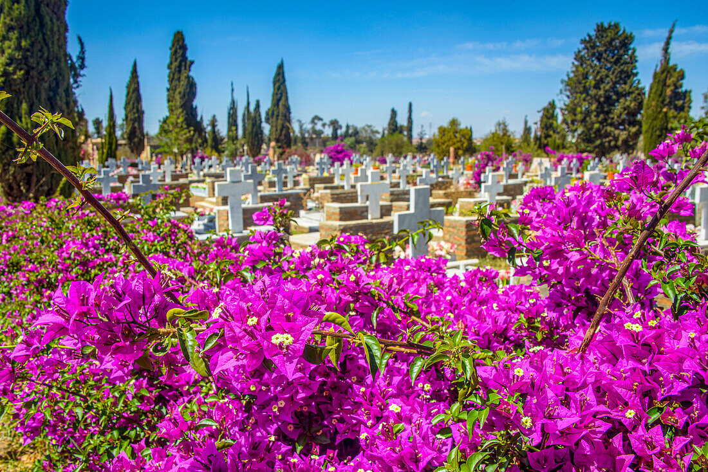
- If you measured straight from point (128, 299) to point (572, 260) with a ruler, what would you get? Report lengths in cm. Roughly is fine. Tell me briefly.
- ~71 centimeters
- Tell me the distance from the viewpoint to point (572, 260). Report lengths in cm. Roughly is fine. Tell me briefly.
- It's 100 centimeters away.
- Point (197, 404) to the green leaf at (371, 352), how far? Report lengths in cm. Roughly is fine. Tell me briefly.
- Looks like 46 centimeters.
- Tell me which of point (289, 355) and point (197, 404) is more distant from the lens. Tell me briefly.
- I'd go with point (197, 404).
